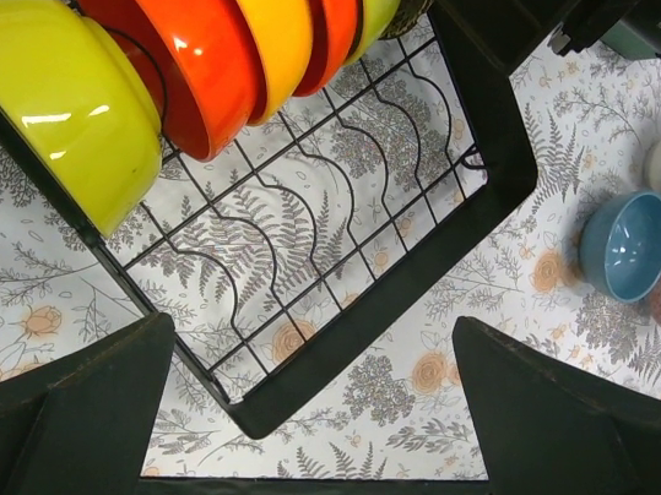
Let me know the depth of the lime end bowl at (55, 91).
17.1 centimeters

Check whether the camera can see a blue bowl.
yes

